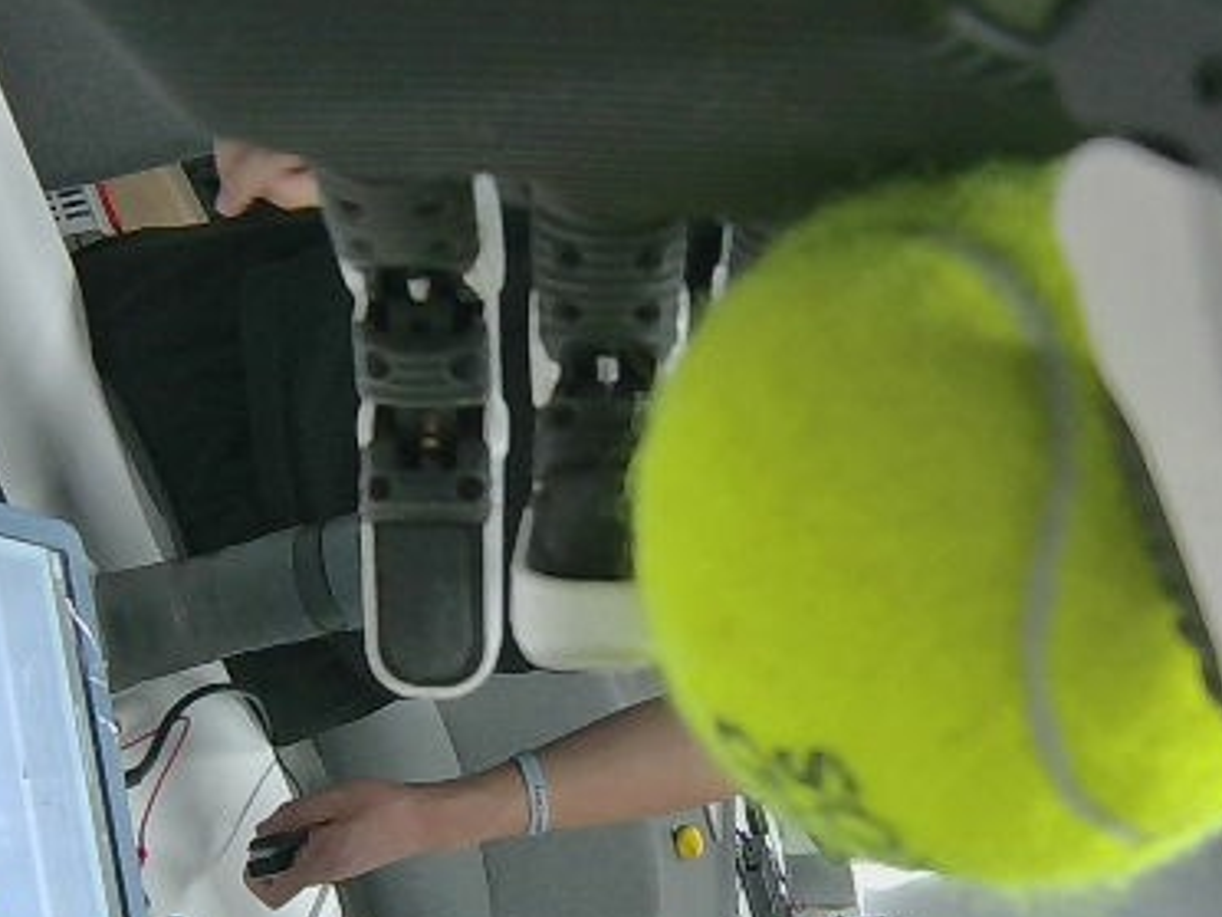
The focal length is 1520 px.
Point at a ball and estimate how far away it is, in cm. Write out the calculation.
Pixel: (918, 619)
Edges: (797, 228), (1006, 889)
Size in the image = √((1006 − 797)² + (889 − 228)²) = 693 px
True size ≈ 5.3 cm
Distance = focal length × true size / size in the image = 1520 × 5.3 / 693 = 11.6 cm
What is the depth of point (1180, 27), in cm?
7.0
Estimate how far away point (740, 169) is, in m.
0.10
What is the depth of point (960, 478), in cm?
10.2
